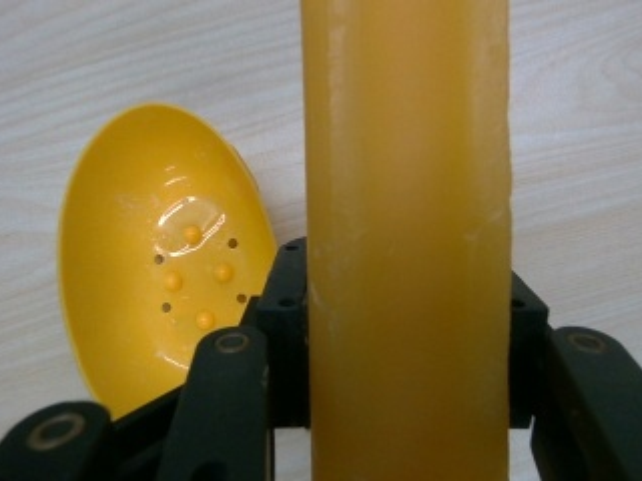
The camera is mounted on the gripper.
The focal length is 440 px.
[request] From the camera, how far is the amber-orange bar at column 408, row 201? Answer in a sentence.
[reply] From the lens, the amber-orange bar at column 408, row 201 is about 0.062 meters away.
[request] From the camera, how far is the yellow oval dish at column 159, row 279? Answer in a sentence.
[reply] From the lens, the yellow oval dish at column 159, row 279 is about 0.191 meters away.
[request] From the camera, how far is point column 324, row 297? Answer in a sentence.
[reply] From the lens, point column 324, row 297 is about 0.068 meters away.
[request] From the camera, how far is point column 488, row 175? Answer in a sentence.
[reply] From the lens, point column 488, row 175 is about 0.063 meters away.
[request] From the camera, how far is point column 227, row 99? Answer in a sentence.
[reply] From the lens, point column 227, row 99 is about 0.218 meters away.
[request] From the camera, how far is point column 101, row 151? Answer in a sentence.
[reply] From the lens, point column 101, row 151 is about 0.169 meters away.
[request] Ranking point column 592, row 141 and point column 424, row 353 by distance from the camera, which comes out farther? Answer in a sentence.
[reply] Checking point column 592, row 141 against point column 424, row 353, the farther from the camera turns out to be point column 592, row 141.
